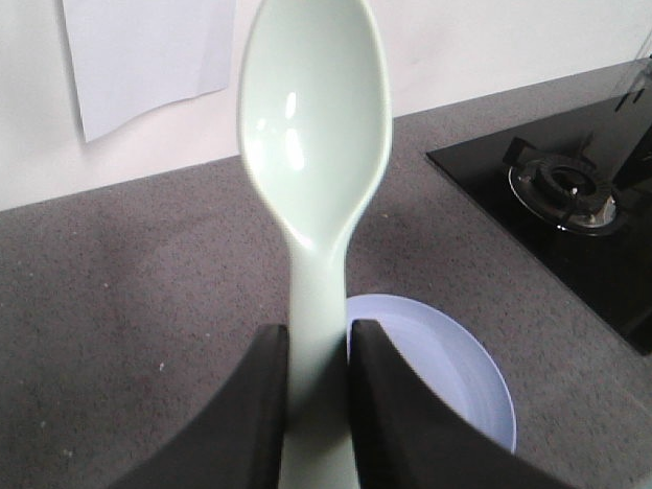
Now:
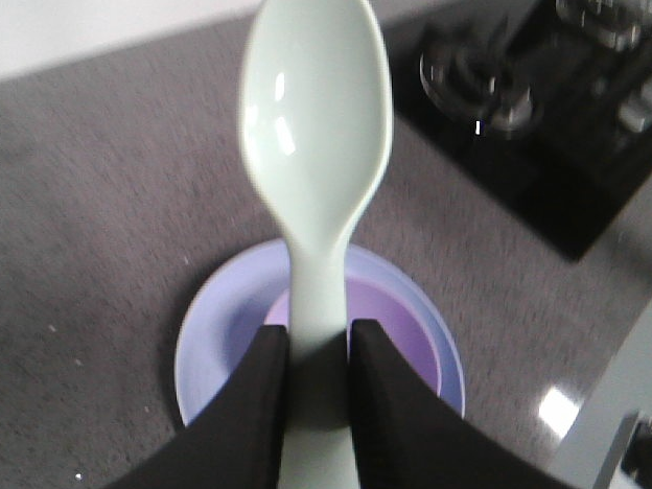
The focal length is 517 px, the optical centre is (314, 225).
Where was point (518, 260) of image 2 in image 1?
[588, 345]
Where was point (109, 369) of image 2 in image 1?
hidden
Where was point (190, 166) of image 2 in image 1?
hidden
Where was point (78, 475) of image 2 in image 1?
hidden
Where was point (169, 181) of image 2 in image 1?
hidden
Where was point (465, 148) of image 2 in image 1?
[545, 245]
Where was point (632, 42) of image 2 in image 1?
out of view
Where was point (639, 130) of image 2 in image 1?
out of view
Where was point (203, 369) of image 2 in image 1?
hidden
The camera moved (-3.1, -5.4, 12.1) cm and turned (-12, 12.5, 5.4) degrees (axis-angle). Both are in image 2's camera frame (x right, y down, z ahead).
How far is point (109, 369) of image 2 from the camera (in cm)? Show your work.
Match in image 1: hidden, so can't triangulate
Depth by eye: about 36.3 cm
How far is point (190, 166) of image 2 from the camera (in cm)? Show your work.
Match in image 1: hidden, so can't triangulate
Depth by eye: about 48.3 cm
